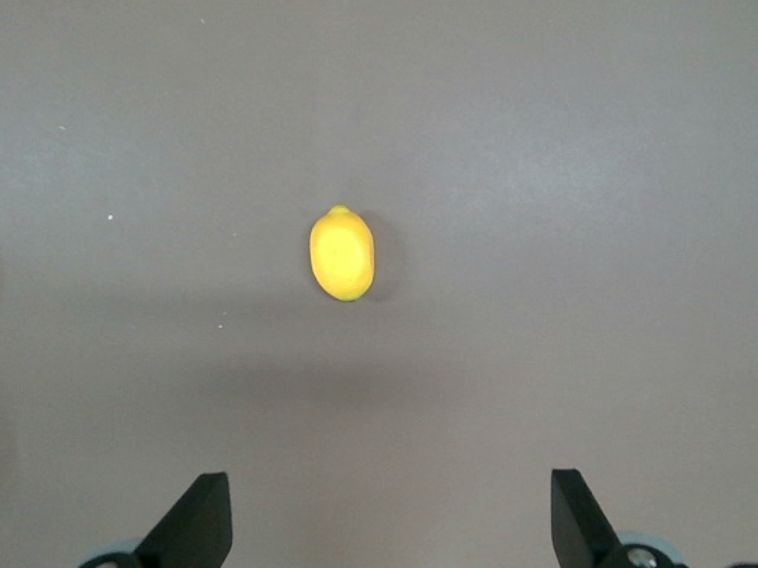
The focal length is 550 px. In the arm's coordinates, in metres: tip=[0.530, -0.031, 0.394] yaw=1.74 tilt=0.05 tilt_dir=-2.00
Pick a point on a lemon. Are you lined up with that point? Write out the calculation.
Lemon: at (341, 234)
Where the gripper would land: (429, 306)
Offset right in the image ≈ -0.081 m
Offset up in the image ≈ 0.075 m
Image right, in the arm's axes = (cos(yaw), sin(yaw)) = (cos(1.74), sin(1.74)) = (-0.168, 0.986)
Image up, in the arm's axes = (-sin(yaw), cos(yaw)) = (-0.986, -0.168)
Move = offset right · image right + offset up · image up = -0.081 · (-0.168, 0.986) + 0.075 · (-0.986, -0.168) = (-0.060, -0.092) m
Target = tip + move = (0.530, -0.031) + (-0.060, -0.092) = (0.470, -0.123) m
Length of the move = √((-0.060)² + (-0.092)²) = 0.110 m
Lined up (within 0.02 m)? 0.110 ≥ 0.02, so no
